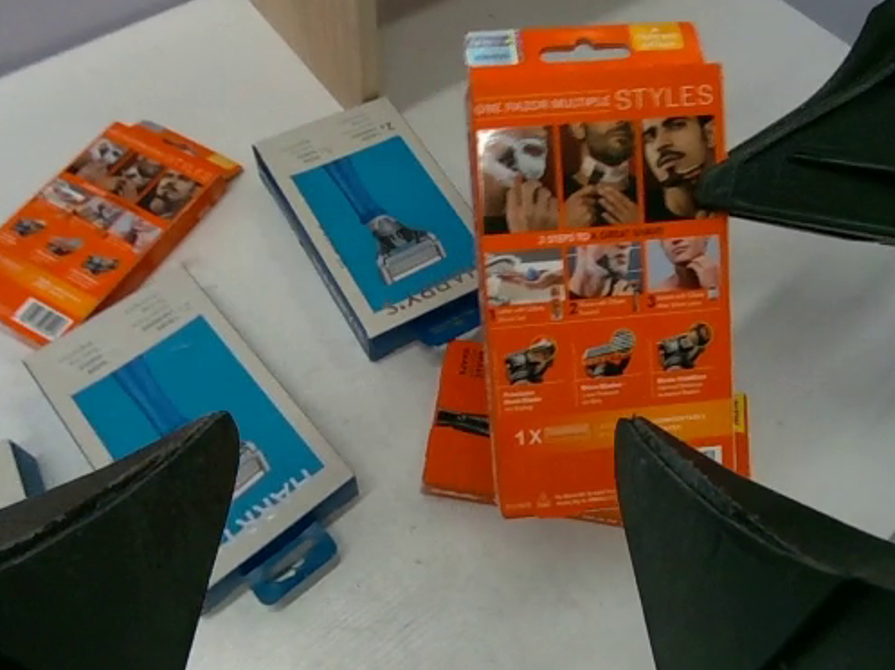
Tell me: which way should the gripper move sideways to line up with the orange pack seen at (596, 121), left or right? right
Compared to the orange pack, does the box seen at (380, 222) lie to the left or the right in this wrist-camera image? left
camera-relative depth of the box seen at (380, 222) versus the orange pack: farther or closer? farther
